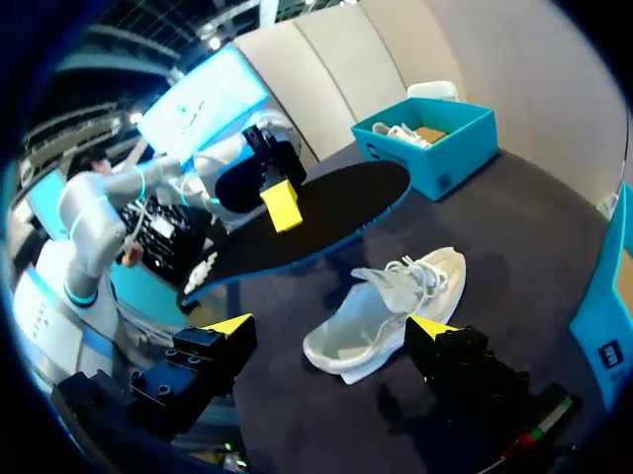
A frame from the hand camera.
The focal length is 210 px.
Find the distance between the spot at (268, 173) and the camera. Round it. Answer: roughly 0.19 m
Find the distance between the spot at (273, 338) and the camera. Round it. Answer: roughly 0.42 m
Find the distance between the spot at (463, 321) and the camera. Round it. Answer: roughly 0.27 m
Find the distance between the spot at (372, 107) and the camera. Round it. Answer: roughly 1.91 m
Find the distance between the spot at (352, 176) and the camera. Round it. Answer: roughly 0.17 m
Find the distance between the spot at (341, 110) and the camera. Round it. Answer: roughly 1.83 m
